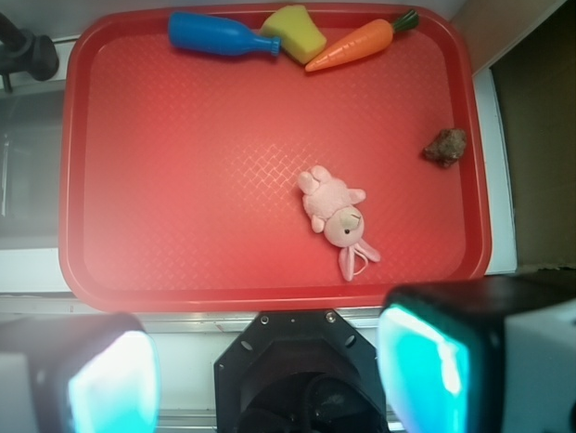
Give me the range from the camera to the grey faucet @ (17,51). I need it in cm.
26.9
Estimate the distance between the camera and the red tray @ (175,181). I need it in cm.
30.3
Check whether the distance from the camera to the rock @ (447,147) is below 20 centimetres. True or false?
False.
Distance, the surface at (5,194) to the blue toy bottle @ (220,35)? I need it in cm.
28.8
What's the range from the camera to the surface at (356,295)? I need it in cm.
28.7
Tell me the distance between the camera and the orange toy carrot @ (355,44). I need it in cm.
31.0
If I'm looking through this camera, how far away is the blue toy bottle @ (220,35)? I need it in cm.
29.3
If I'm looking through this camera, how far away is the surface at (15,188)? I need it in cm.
29.8
